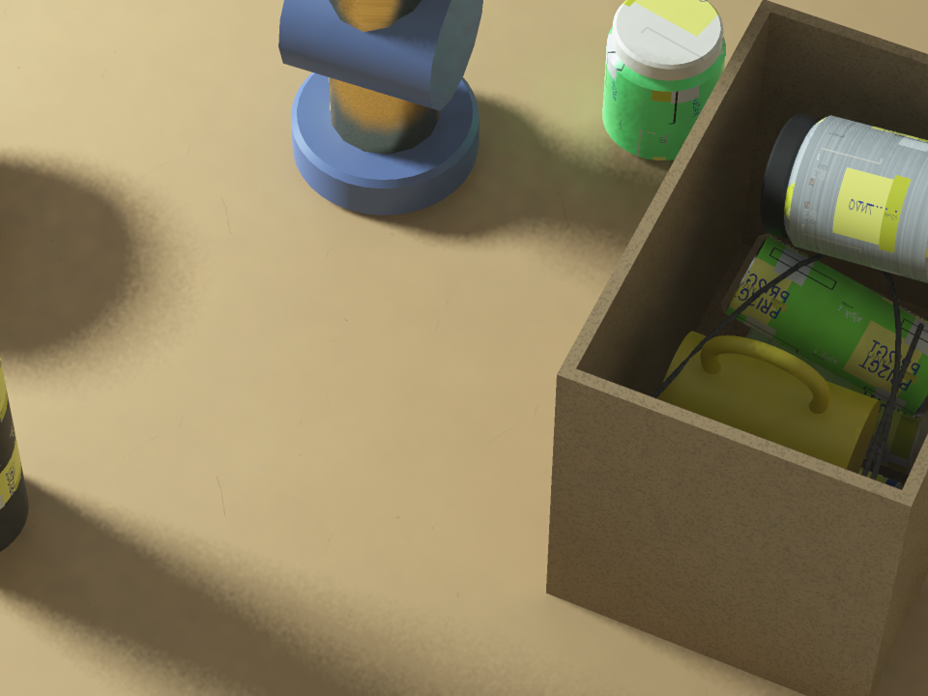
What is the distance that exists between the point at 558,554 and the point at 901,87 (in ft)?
1.11

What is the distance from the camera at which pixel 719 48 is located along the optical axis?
1.94 meters

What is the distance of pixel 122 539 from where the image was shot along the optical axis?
181.7cm

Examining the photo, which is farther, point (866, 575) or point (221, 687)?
point (221, 687)

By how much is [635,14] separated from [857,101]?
0.20 meters

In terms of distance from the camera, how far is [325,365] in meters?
1.89

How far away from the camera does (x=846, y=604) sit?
65.57 inches

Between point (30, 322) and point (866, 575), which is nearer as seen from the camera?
point (866, 575)

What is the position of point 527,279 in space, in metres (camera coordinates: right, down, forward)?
(0.040, -0.043, 1.935)

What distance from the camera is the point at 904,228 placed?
169.0cm

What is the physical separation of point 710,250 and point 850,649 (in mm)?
288

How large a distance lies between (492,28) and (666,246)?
380mm

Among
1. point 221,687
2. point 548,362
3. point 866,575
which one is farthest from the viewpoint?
point 548,362

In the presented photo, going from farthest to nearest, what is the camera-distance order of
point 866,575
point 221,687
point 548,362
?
point 548,362
point 221,687
point 866,575

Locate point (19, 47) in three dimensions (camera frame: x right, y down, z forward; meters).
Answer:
(-0.300, -0.202, 2.051)

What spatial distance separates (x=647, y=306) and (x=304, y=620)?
0.27 metres

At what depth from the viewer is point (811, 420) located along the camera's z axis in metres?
1.69

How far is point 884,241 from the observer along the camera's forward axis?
1.70 m

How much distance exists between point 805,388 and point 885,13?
0.46 metres

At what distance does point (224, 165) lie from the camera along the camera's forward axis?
1990 millimetres

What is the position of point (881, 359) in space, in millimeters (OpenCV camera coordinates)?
(240, 6, 1748)

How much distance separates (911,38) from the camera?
2.06m
